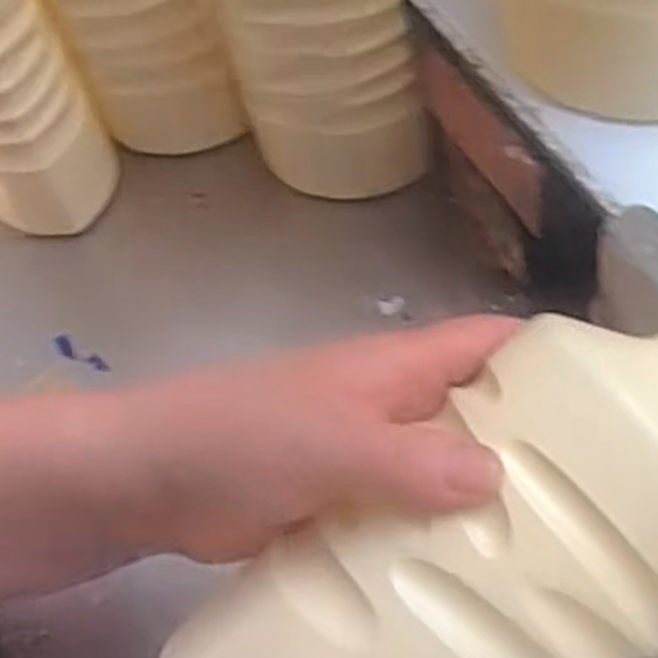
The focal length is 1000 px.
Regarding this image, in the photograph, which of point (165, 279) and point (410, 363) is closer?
point (410, 363)

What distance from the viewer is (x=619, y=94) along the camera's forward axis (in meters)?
0.402

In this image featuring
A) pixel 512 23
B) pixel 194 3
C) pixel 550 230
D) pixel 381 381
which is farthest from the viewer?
pixel 194 3

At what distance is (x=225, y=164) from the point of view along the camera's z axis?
597 millimetres

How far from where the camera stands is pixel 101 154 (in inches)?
22.99

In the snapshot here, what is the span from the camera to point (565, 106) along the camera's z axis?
1.361 ft

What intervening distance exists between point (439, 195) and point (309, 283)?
0.090 m

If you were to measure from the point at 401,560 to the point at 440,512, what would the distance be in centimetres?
1.7

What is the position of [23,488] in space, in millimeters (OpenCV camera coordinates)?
(-97, 50, 343)

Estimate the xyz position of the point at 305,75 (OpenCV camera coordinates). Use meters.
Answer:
(-0.012, -0.127, 0.494)

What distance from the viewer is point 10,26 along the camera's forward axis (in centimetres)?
46.7

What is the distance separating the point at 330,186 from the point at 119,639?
252 millimetres

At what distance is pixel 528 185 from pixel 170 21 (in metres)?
0.220

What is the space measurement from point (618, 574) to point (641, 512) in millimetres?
19

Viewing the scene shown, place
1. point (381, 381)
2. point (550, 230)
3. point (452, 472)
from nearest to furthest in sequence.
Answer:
point (452, 472) → point (381, 381) → point (550, 230)

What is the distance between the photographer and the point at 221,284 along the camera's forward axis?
0.572 meters

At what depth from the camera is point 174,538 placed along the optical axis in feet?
1.133

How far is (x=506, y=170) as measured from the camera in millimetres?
456

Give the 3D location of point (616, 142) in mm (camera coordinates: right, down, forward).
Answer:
(121, -79, 407)

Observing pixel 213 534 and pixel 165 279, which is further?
pixel 165 279

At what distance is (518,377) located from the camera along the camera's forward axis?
0.316 m

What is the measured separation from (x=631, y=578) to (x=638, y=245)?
0.112 meters

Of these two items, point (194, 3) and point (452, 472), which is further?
point (194, 3)
